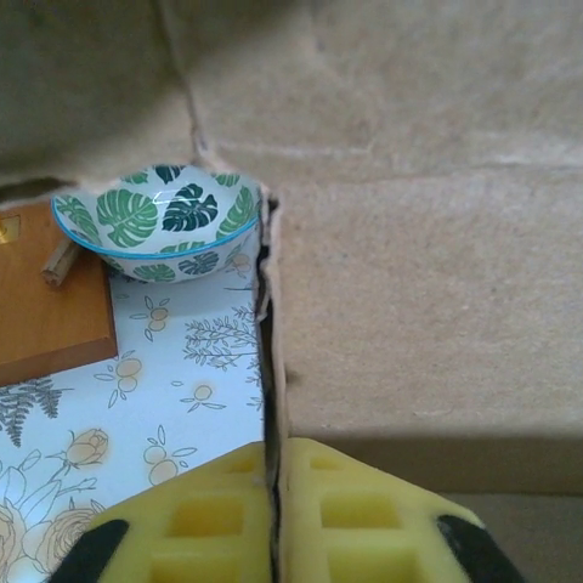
Q1. Does the leaf-patterned bowl near (171,224) have to shift right or left so it's in the horizontal middle of the photo?
A1. right

Q2. Would a 12cm advance along the gripper axis leave the fingertips short of the level of the leaf-patterned bowl near (171,224)?
A2. yes

